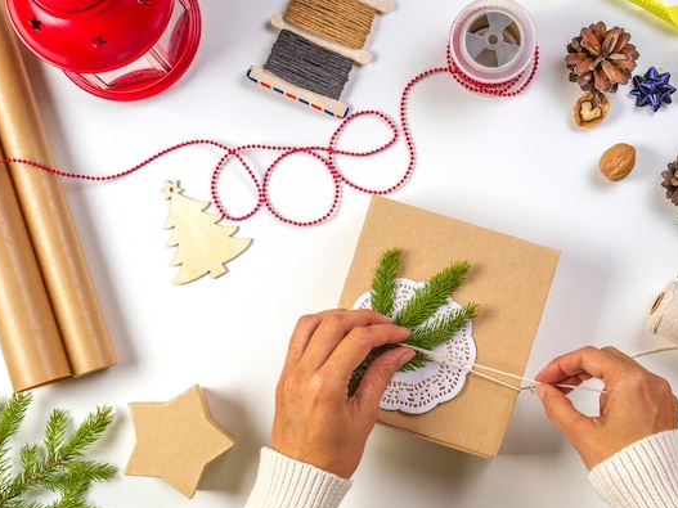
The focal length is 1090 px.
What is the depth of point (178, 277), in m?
1.021
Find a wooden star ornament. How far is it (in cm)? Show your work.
Pixel: (176, 440)
Opposite edges: (133, 475), (207, 412)
Size in the image = sqrt((207 - 133)**2 + (475 - 412)**2) = 97 px
Actual size ~ 8.8 cm
Depth = focal length * actual size / size in the image = 1090 * 8.8 / 97 = 98.9 cm
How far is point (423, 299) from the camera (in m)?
0.932
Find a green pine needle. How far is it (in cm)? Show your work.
Pixel: (417, 310)
Opposite edges: (349, 394), (461, 261)
Size in the image = sqrt((461 - 349)**2 + (394 - 261)**2) = 174 px
Actual size ~ 14.9 cm
Depth = focal length * actual size / size in the image = 1090 * 14.9 / 174 = 93.3 cm
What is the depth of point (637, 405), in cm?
86.5
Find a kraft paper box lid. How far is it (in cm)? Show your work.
Pixel: (494, 326)
Opposite edges: (432, 212), (497, 452)
Size in the image = sqrt((497 - 432)**2 + (452 - 212)**2) = 249 px
Actual size ~ 21.5 cm
Depth = focal length * actual size / size in the image = 1090 * 21.5 / 249 = 94.1 cm
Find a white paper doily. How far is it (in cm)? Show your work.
Pixel: (432, 372)
Opposite edges: (422, 283), (430, 409)
Size in the image = sqrt((430 - 422)**2 + (409 - 283)**2) = 126 px
Actual size ~ 10.9 cm
Depth = focal length * actual size / size in the image = 1090 * 10.9 / 126 = 94.3 cm
